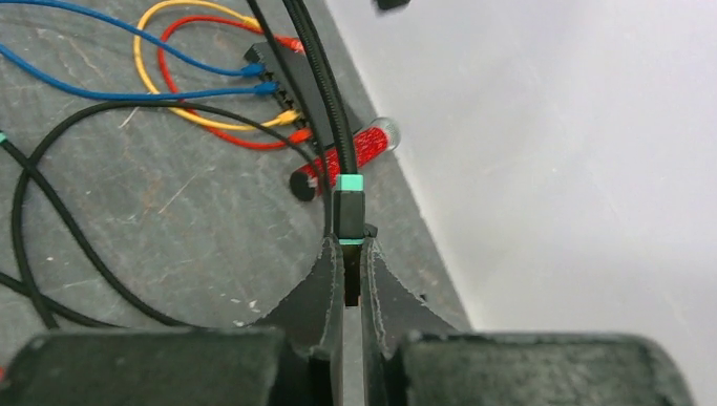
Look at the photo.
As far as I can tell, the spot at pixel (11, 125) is 34.7 cm from the camera.
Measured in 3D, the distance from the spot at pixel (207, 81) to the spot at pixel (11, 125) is 20.6 cm.
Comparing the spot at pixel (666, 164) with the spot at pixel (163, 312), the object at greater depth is the spot at pixel (666, 164).
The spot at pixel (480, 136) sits 64.1 cm from the camera.
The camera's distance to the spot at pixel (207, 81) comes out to 51.1 cm.
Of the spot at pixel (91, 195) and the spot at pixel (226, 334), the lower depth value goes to the spot at pixel (226, 334).
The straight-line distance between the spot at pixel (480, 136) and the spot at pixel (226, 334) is 64.2 cm.
